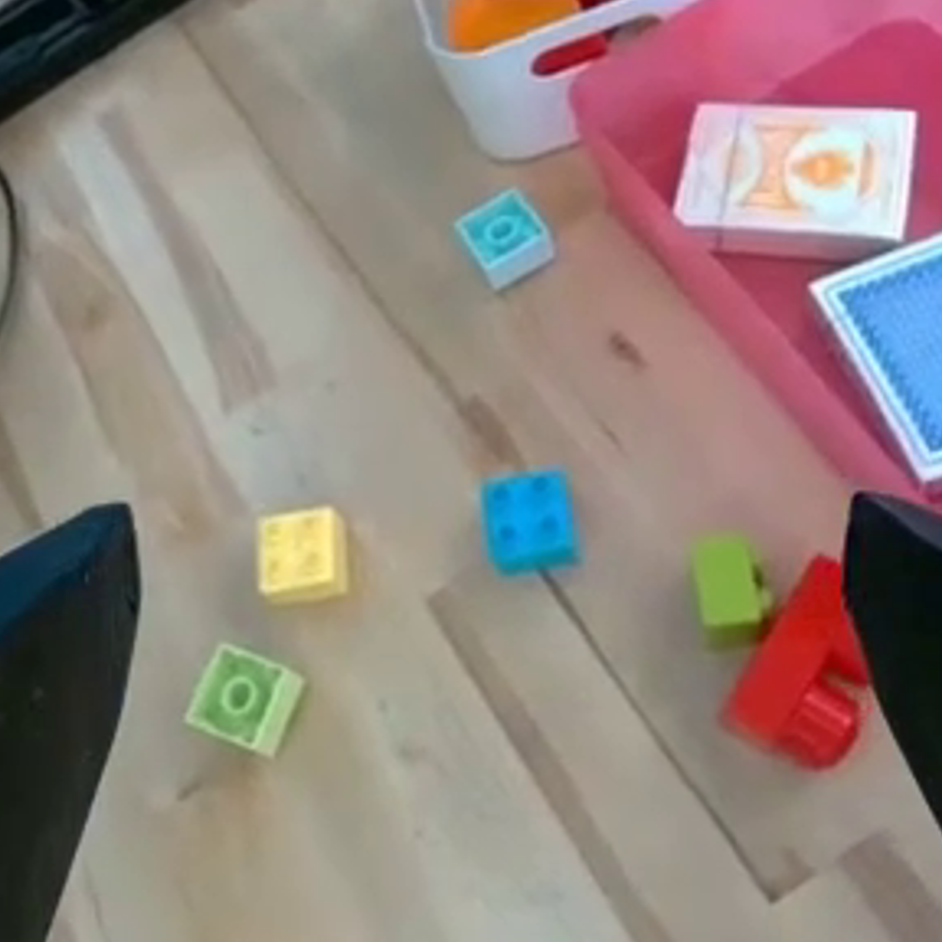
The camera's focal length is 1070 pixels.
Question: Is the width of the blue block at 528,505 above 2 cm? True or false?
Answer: true

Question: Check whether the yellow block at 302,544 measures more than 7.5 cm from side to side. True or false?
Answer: false

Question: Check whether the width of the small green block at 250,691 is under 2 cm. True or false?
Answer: false

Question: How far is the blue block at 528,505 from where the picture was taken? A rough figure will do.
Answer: 41 cm

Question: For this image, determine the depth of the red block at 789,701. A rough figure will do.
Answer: 34 cm

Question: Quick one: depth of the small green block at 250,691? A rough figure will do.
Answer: 40 cm

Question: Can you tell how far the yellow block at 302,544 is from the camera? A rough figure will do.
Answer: 43 cm

